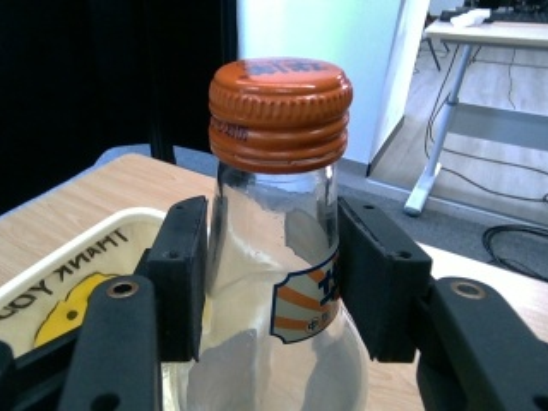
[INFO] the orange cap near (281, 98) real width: 3 cm.
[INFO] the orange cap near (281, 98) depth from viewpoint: 7 cm.
